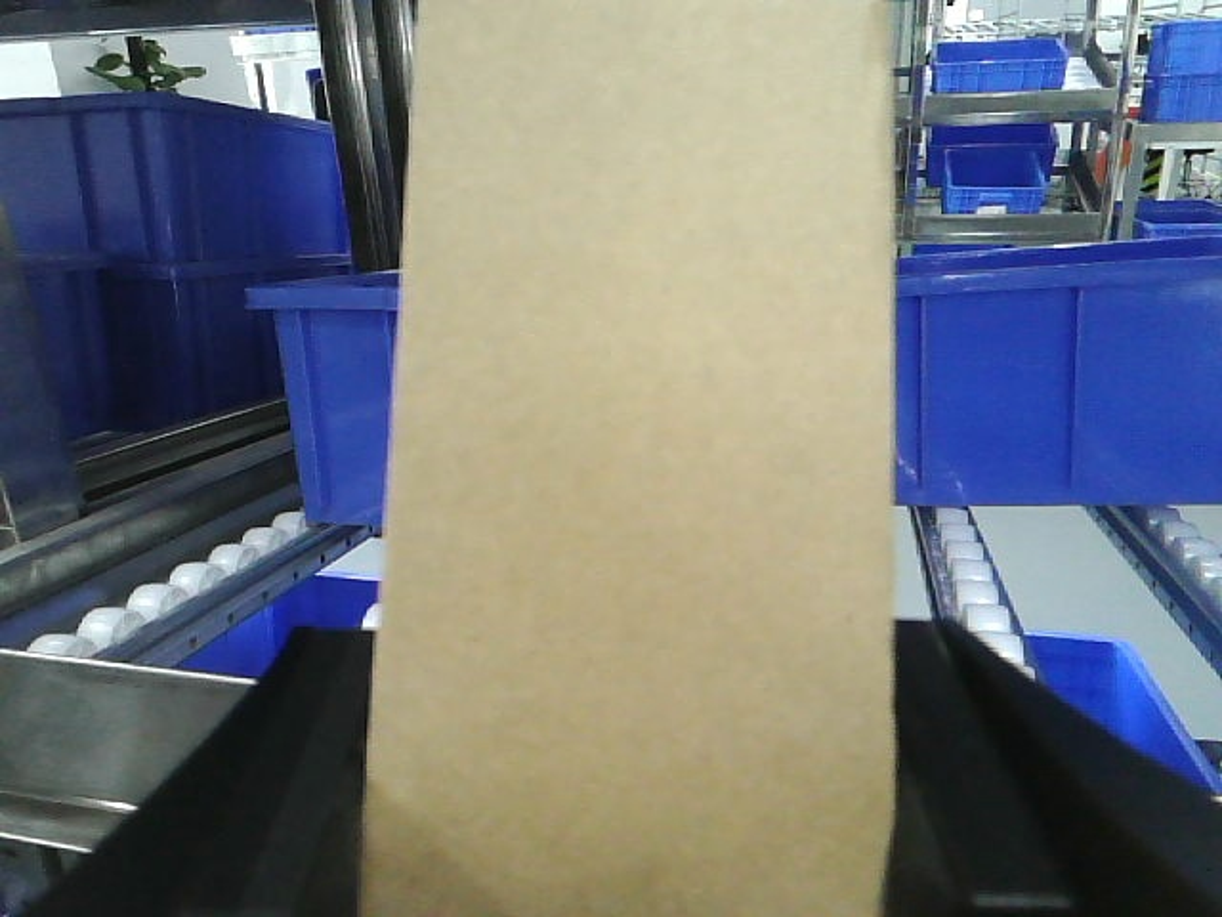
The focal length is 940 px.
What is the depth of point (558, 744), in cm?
8.3
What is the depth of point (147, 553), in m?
0.642
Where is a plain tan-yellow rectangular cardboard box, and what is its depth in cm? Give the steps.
Position in the image: (634, 688)
Opposite edges: (394, 458), (890, 458)
Size in pixels = 890 - 394 = 496 px
Actual size ≈ 4.4 cm
Depth = focal length * actual size / size in pixels = 940 * 4.4 / 496 = 8.3 cm
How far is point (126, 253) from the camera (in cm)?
89.1
